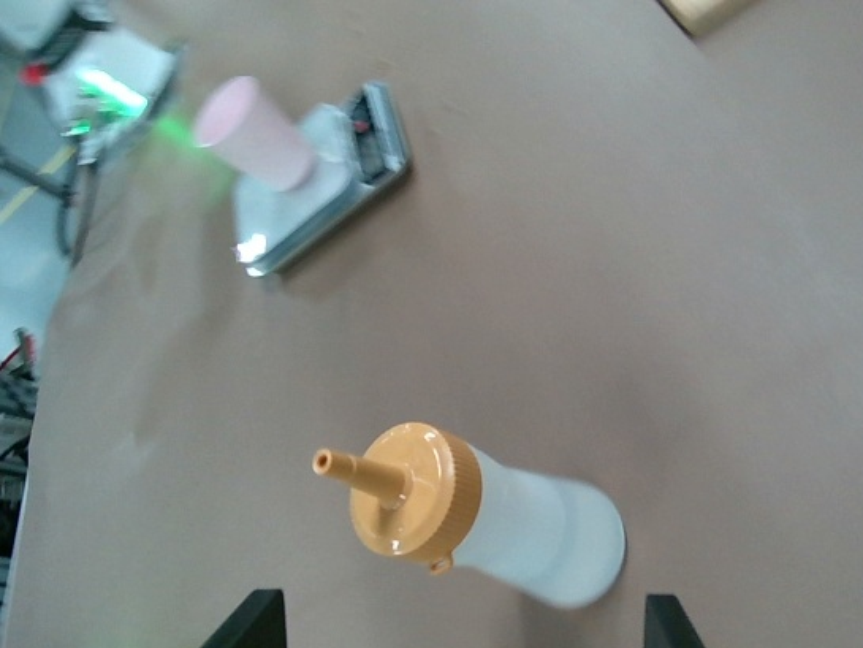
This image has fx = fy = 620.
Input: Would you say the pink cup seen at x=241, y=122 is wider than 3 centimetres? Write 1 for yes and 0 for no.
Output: 1
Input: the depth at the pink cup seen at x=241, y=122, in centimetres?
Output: 52.1 centimetres
